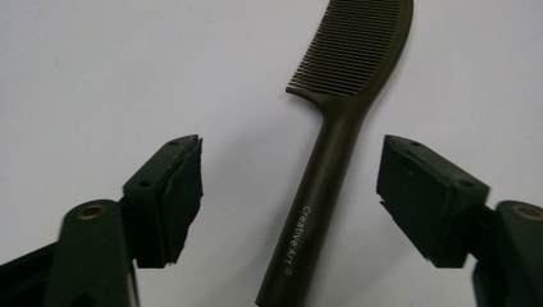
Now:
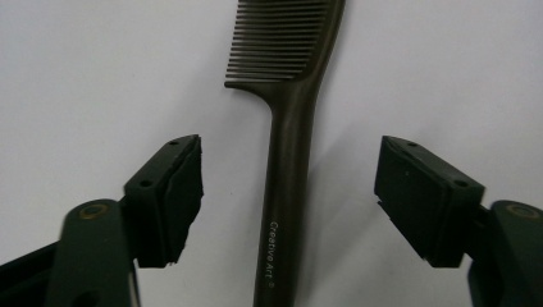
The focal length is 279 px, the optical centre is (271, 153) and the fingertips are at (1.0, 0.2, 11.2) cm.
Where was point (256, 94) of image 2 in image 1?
[313, 102]
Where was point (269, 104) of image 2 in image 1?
[322, 112]
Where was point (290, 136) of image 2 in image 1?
[335, 141]
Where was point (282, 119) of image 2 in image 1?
[331, 127]
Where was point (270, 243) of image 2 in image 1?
[298, 228]
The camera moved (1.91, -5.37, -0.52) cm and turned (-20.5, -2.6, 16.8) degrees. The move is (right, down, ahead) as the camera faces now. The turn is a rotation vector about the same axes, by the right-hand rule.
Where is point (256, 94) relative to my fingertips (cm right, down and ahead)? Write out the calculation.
In image 1: (313, 102)
Lens distortion: small
With the camera's turn undone = (313, 102) rotated by (20.5, 2.6, -16.8) degrees = (298, -28)
Disparity in y = -28 - 94 = -122 px
Pixels from centre = -28 - 153 = -181 px
Depth = (focal length × move down - pixels from centre × move ahead) / disparity = (279 × (-5.37) - (-181) × (-0.52)) / (-122) = (-1498.23 - 94.12) / (-122) = -1592.35 / (-122) = 13.1 cm
Right of the camera = (x - centre x) × depth / focal length = (256 - 271) × 13.1 / 279 = -0.7 cm
Down from the camera = (y - centre y) × depth / focal length = (94 - 153) × 13.1 / 279 = -2.8 cm
From the fingertips = (right, down, depth) - fingertips = (-0.7, -2.8, 13.1) - (1.0, 0.2, 11.2) = (-1.7, -3.0, 1.9) cm
Is that point where the fingertips would close? no
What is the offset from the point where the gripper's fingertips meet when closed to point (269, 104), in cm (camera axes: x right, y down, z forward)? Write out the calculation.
In image 1: (322, 112)
Lens distortion: small
With the camera's turn undone = (322, 112) rotated by (20.5, 2.6, -16.8) degrees = (311, -18)
Disparity in y = -18 - 104 = -122 px
Pixels from centre = -18 - 153 = -171 px
Depth = (focal length × move down - pixels from centre × move ahead) / disparity = (279 × (-5.37) - (-171) × (-0.52)) / (-122) = (-1498.23 - 88.92) / (-122) = -1587.15 / (-122) = 13.0 cm
Right of the camera = (x - centre x) × depth / focal length = (269 - 271) × 13.0 / 279 = -0.1 cm
Down from the camera = (y - centre y) × depth / focal length = (104 - 153) × 13.0 / 279 = -2.3 cm
From the fingertips = (right, down, depth) - fingertips = (-0.1, -2.3, 13.0) - (1.0, 0.2, 11.2) = (-1.1, -2.5, 1.8) cm
Is that point where the fingertips would close? no
